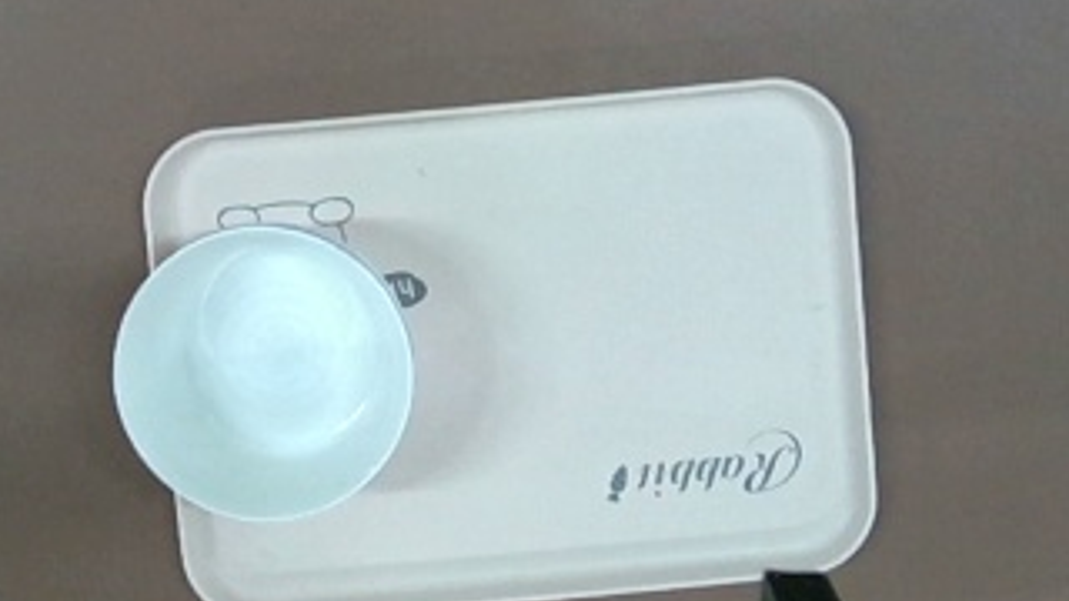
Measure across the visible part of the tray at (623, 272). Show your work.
True size: about 22.1 cm
Edge pixels: (490, 108), (535, 600)
Size in the image = sqrt((535 - 490)^2 + (600 - 108)^2) = 494 px
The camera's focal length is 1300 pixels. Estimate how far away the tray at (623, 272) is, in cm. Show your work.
Depth = focal length * true size / size in the image = 1300 * 22.1 / 494 = 58.2 cm
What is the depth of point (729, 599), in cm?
57.8
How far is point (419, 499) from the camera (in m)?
0.57
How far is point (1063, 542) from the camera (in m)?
0.58
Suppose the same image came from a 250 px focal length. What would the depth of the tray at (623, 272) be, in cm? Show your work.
Depth = focal length * true size / size in the image = 250 * 22.1 / 494 = 11.2 cm
